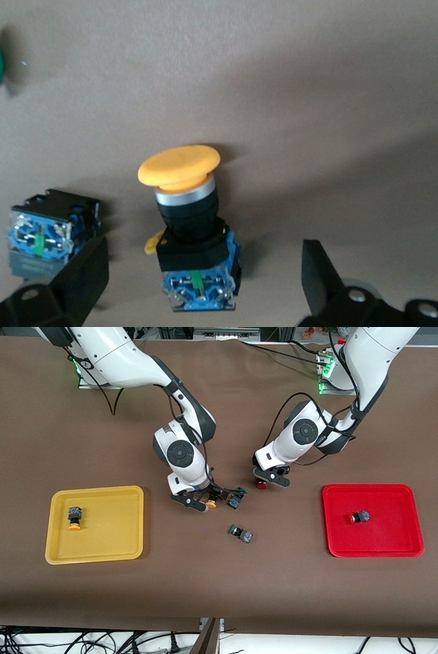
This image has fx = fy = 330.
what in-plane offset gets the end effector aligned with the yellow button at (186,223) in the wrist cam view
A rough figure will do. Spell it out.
left by nine millimetres, then up by seventeen millimetres

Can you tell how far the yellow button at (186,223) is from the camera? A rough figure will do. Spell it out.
one hundred fifty millimetres

